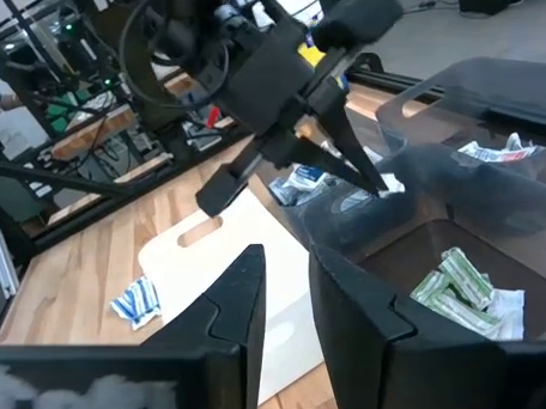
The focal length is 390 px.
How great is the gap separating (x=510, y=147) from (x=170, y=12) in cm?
34.2

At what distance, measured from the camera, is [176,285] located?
0.399 meters

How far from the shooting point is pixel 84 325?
0.491 meters

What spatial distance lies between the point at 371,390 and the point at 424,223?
34.2cm

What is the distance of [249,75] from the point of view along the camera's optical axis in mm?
240

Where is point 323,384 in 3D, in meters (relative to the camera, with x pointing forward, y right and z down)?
(0.298, 0.038, 0.137)

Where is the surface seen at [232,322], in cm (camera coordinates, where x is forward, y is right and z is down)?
(6.5, -0.7, 2.0)

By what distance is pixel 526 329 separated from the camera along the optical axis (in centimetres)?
26.7

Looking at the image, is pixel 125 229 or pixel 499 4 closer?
pixel 125 229

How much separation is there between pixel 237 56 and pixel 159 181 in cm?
56.3

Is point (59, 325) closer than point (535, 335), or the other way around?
point (535, 335)

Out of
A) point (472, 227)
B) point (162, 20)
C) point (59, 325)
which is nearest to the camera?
point (162, 20)

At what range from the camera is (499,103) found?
445 mm

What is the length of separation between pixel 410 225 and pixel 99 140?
1.836 m

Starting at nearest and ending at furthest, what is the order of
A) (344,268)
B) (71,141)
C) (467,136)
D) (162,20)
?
(344,268) < (162,20) < (467,136) < (71,141)

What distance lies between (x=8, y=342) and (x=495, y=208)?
622 millimetres

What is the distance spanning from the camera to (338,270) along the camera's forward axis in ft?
0.291

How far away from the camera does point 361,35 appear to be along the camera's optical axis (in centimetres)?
24.0

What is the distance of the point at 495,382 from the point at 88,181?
0.804 metres

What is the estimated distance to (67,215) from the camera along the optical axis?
80.6 cm

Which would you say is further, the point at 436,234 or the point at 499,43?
the point at 499,43

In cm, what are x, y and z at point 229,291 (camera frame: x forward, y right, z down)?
(7.6, -0.9, 1.7)

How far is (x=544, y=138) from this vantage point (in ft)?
1.322
